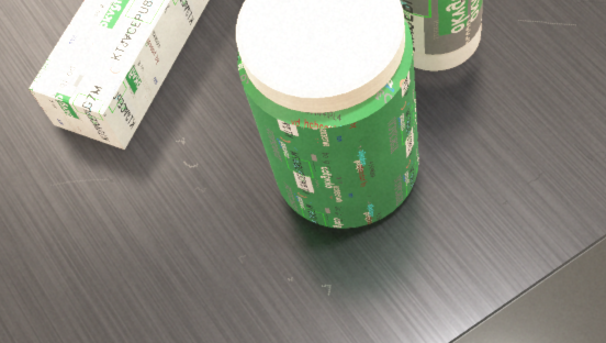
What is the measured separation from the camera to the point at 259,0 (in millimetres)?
380

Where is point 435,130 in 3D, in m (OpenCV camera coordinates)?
(0.065, -0.020, 0.482)

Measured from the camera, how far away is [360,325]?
443mm

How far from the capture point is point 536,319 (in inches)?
16.74

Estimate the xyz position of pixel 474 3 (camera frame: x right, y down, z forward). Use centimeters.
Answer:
(8.1, -7.9, 46.1)

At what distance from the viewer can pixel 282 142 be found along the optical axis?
396mm

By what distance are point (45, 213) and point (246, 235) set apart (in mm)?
102

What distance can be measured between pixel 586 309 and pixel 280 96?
0.552 ft

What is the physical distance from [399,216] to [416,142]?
41 mm

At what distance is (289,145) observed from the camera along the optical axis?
15.56 inches

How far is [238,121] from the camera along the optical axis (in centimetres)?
49.9

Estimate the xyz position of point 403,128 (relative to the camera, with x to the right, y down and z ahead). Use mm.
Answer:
(41, -18, 405)

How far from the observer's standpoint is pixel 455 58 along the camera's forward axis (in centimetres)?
49.0

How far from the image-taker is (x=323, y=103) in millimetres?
363

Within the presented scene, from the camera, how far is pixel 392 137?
0.401 metres
